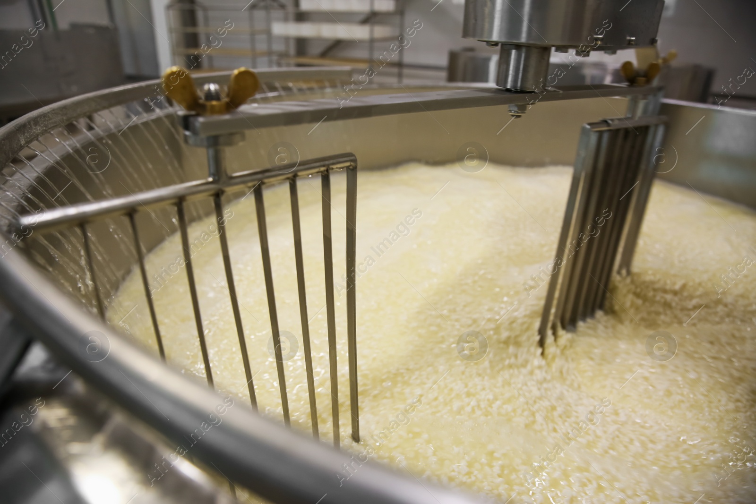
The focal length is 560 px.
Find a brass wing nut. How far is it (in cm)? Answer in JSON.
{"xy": [210, 91], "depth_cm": 46.3}
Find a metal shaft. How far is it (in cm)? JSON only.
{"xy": [523, 67], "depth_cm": 68.9}
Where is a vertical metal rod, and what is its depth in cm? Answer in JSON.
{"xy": [351, 289], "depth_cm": 59.9}
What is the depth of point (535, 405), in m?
0.72
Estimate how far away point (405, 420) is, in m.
0.68
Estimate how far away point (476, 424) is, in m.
0.68
